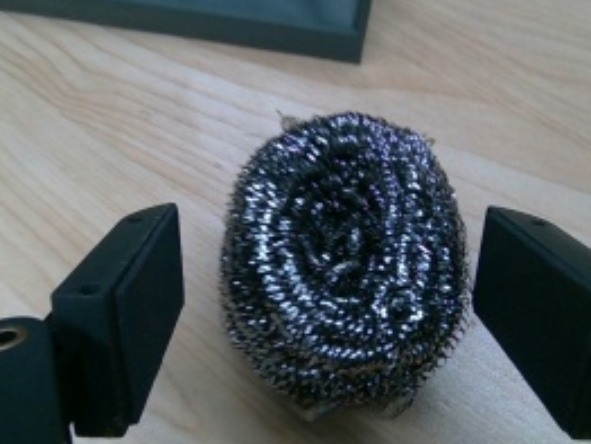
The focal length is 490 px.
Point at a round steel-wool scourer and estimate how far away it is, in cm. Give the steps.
Location: (343, 262)
Edge pixels: (333, 116), (352, 404)
Size in pixels = √((352 - 333)² + (404 - 116)²) = 289 px
Physical size ≈ 5.9 cm
Distance = focal length × physical size / size in pixels = 490 × 5.9 / 289 = 10.0 cm
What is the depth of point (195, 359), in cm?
12.8
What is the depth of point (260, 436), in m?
0.119
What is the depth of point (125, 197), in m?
0.149
